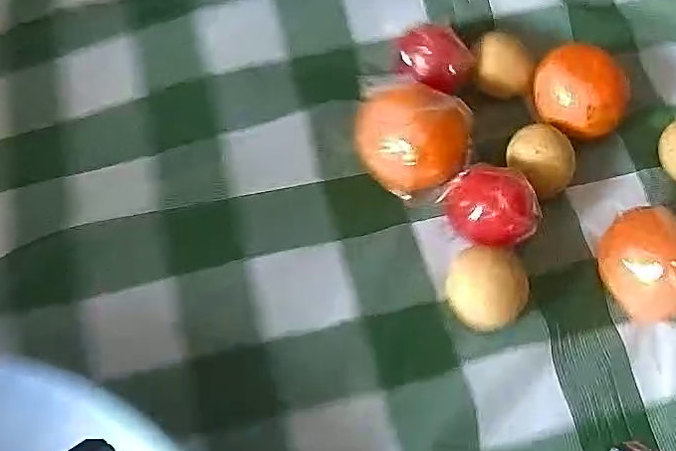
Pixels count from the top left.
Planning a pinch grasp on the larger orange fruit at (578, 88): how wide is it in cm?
~4 cm.
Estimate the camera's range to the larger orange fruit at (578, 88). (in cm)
~26 cm.
